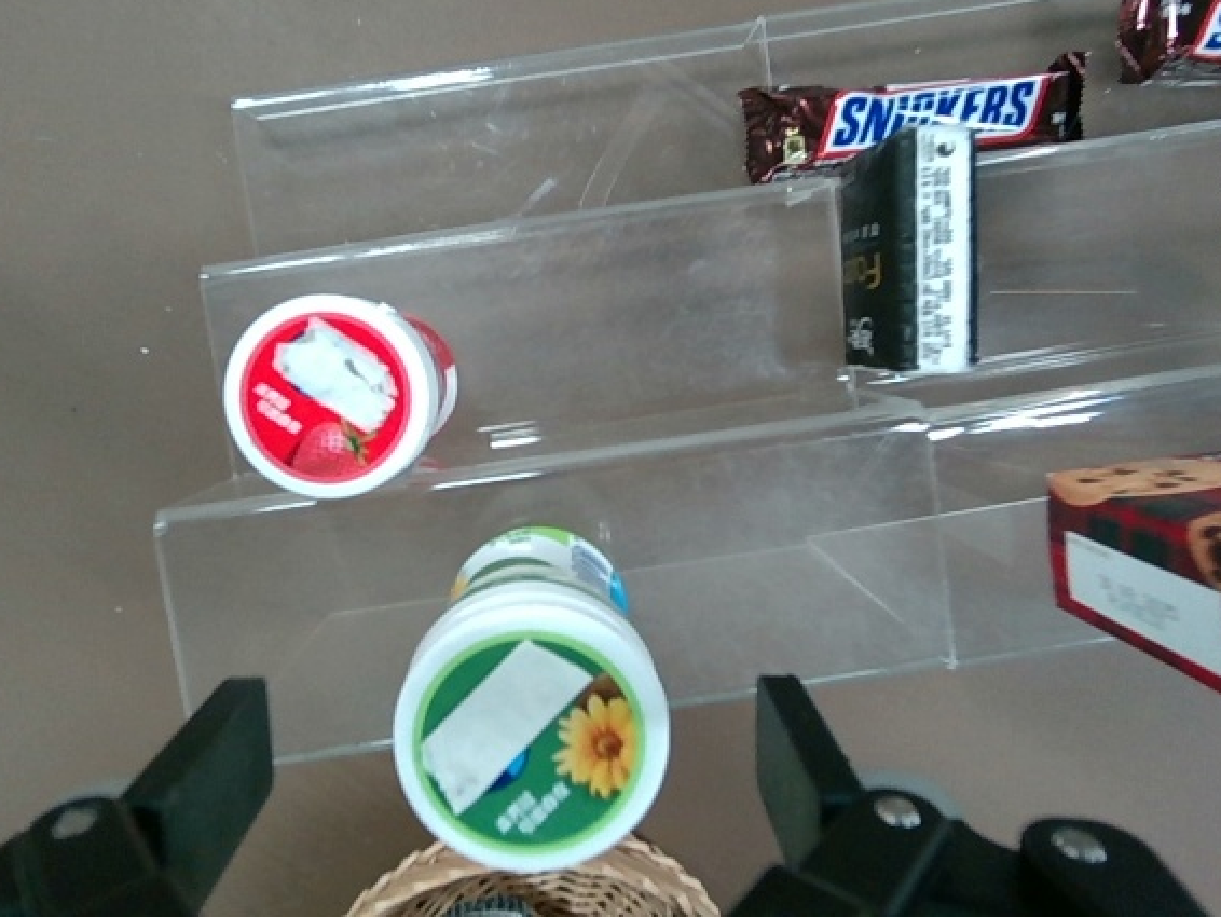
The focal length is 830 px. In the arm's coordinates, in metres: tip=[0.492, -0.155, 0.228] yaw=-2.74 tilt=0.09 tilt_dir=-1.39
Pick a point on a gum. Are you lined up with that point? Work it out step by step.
Gum: at (531, 726)
Spot straight below the gripper: (517, 677)
Offset right in the picture ≈ 0.002 m
Offset up in the picture ≈ -0.010 m
Picture right, in the arm's axes = (cos(yaw), sin(yaw)) = (cos(-2.74), sin(-2.74)) = (-0.920, -0.391)
Picture up, in the arm's axes = (-sin(yaw), cos(yaw)) = (0.391, -0.920)
Move = offset right × picture right + offset up × picture up = 0.002 × (-0.920, -0.391) + (-0.010) × (0.391, -0.920) = (-0.006, 0.008) m
Goal = tip + move = (0.492, -0.155) + (-0.006, 0.008) = (0.486, -0.147) m
Distance to move = √((-0.006)² + 0.008²) = 0.010 m
Lined up (within 0.02 m)? 0.010 < 0.02, so yes
